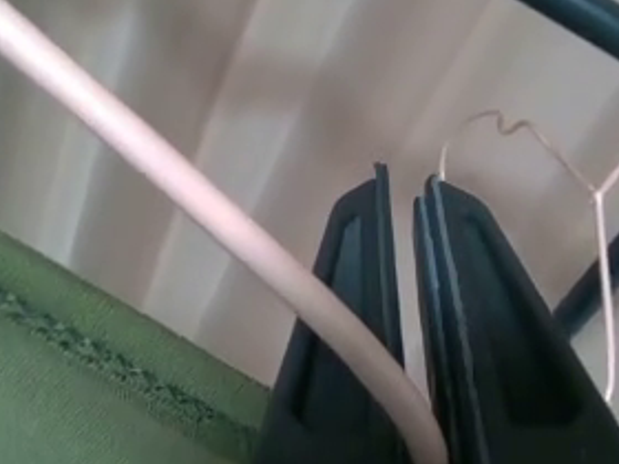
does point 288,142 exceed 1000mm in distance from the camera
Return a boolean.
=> false
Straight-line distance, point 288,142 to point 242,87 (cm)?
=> ~6.8cm
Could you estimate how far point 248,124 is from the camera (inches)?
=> Roughly 27.6in from the viewpoint.
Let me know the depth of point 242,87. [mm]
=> It's roughly 681mm from the lens.
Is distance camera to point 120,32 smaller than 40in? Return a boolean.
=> true
